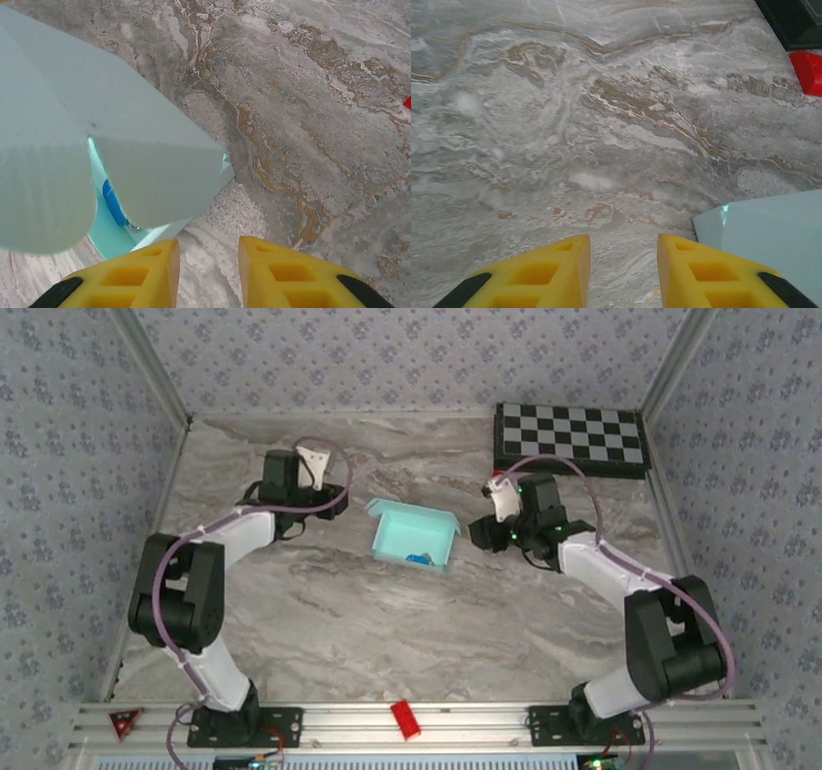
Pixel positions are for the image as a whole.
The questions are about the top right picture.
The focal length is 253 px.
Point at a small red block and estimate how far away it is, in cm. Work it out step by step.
Pixel: (809, 71)
Endpoints: (805, 51), (805, 94)
Apparent size = 94 - 51 = 43 px
True size ≈ 5.6 cm
Depth = focal length * true size / apparent size = 253 * 5.6 / 43 = 32.9 cm
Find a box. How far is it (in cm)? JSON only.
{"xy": [771, 225], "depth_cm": 17.0}
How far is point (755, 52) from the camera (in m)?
0.318
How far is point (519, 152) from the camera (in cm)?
18.7
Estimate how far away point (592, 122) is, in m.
0.214
